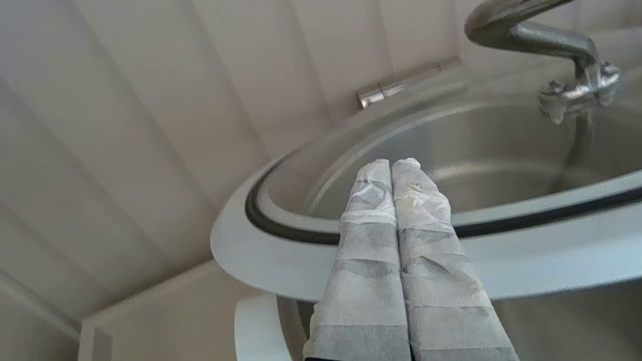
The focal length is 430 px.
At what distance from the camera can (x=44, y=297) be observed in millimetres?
454

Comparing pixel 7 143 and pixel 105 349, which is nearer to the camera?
pixel 7 143

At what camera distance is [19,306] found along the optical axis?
437 millimetres

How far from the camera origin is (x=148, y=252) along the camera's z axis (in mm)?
461

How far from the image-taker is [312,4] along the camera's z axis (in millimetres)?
362

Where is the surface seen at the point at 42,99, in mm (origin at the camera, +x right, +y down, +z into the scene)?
(-211, -61, 344)

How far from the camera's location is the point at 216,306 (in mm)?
447

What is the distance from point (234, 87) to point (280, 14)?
0.242 ft

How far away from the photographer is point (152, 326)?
1.500 ft

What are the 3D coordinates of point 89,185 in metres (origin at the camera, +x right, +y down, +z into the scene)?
(-0.206, 0.005, 0.397)

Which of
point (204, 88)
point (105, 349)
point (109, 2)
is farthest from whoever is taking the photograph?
point (105, 349)

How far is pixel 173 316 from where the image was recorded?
1.496ft

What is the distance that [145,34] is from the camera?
0.339 m

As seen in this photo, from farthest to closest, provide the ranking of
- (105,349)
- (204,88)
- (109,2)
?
(105,349) > (204,88) > (109,2)

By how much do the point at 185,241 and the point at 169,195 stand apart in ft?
0.207

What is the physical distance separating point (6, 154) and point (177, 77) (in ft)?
0.485

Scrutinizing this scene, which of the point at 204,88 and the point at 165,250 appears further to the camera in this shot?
the point at 165,250

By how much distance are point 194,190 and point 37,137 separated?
134mm

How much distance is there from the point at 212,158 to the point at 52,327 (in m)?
0.254

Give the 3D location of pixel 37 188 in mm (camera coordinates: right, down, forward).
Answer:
(-242, 7, 384)

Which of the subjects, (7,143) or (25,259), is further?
(25,259)

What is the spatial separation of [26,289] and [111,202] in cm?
13.2

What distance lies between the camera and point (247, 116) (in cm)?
40.5
